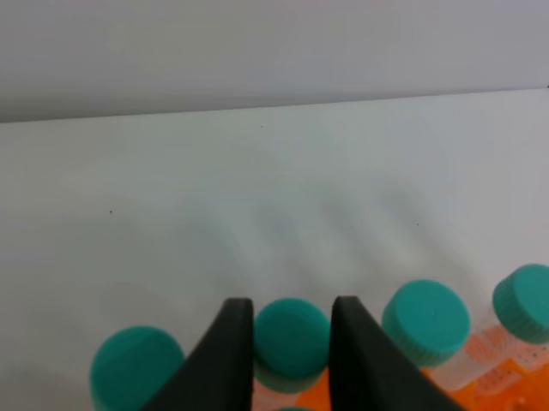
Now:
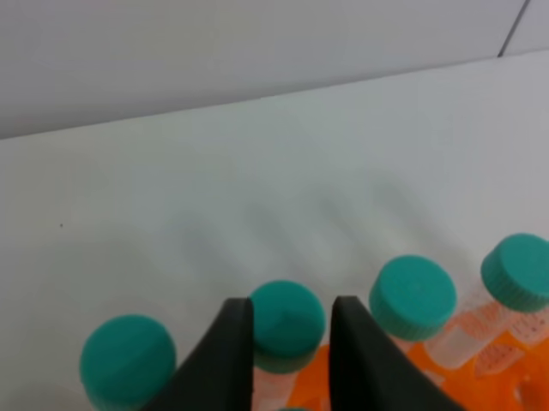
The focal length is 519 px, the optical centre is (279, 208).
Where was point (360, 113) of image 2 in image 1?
[407, 128]
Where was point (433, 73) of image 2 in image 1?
[482, 95]
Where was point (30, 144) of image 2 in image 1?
[83, 124]
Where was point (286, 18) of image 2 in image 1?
[346, 26]
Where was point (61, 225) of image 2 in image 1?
[108, 208]
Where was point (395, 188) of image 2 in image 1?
[437, 207]
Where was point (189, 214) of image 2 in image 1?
[232, 211]
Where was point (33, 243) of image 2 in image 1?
[81, 223]
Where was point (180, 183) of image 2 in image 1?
[226, 179]
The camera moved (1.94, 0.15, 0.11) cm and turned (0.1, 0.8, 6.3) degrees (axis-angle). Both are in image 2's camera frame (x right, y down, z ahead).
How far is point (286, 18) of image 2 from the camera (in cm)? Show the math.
Match in image 1: (346, 26)
Lens distortion: small
Without the rotation = (346, 26) rotated by (-0.1, -0.8, -6.3) degrees = (318, 21)
Disparity in x = 318 - 286 = 32 px
Pixels from centre = 318 - 279 = 39 px
Depth = (focal length * move right - pixels from centre * move ahead) / disparity = (519 * 1.94 - 39 * 0.11) / 32 = (1006.86 - 4.29) / 32 = 1002.57 / 32 = 31.3 cm
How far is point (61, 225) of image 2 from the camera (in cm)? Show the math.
Match in image 1: (108, 208)
Lens distortion: small
Without the rotation = (108, 208) rotated by (-0.1, -0.8, -6.3) degrees = (101, 228)
Disparity in x = 101 - 61 = 40 px
Pixels from centre = 101 - 279 = -178 px
Depth = (focal length * move right - pixels from centre * move ahead) / disparity = (519 * 1.94 - (-178) * 0.11) / 40 = (1006.86 - (-19.58)) / 40 = 1026.44 / 40 = 25.7 cm
